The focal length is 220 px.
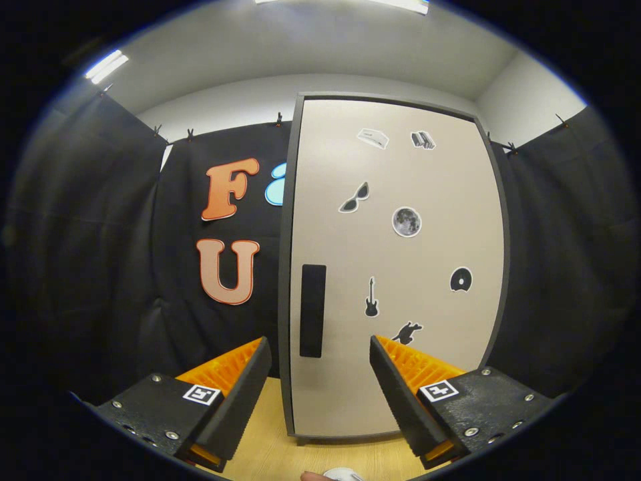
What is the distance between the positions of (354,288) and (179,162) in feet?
3.874

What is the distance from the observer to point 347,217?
29.2 cm

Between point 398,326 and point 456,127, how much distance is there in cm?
40.8

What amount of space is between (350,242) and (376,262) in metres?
0.046

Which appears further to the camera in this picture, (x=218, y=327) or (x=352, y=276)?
(x=218, y=327)

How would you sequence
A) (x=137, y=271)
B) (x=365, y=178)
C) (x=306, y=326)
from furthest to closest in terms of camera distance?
(x=137, y=271)
(x=365, y=178)
(x=306, y=326)

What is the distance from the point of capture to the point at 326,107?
0.316 metres

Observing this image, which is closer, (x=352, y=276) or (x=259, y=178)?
(x=352, y=276)

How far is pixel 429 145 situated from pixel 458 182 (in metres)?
0.083

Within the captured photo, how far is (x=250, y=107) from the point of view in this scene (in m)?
1.027

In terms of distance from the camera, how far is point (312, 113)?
1.037 feet

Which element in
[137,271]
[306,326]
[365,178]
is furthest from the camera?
[137,271]

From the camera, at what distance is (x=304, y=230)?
0.966 feet

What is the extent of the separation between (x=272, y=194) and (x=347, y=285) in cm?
68.1

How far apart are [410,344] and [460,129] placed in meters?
0.432

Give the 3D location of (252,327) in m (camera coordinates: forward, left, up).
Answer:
(0.803, 0.280, -0.408)

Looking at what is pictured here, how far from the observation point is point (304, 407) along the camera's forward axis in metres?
0.270

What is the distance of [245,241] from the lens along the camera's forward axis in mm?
845

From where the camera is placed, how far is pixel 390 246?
0.283 m

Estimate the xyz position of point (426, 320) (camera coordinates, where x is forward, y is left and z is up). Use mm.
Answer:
(269, -154, -130)

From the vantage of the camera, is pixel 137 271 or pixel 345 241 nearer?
pixel 345 241

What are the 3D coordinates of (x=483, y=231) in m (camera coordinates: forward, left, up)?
(0.272, -0.254, 0.019)

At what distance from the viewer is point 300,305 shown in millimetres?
278
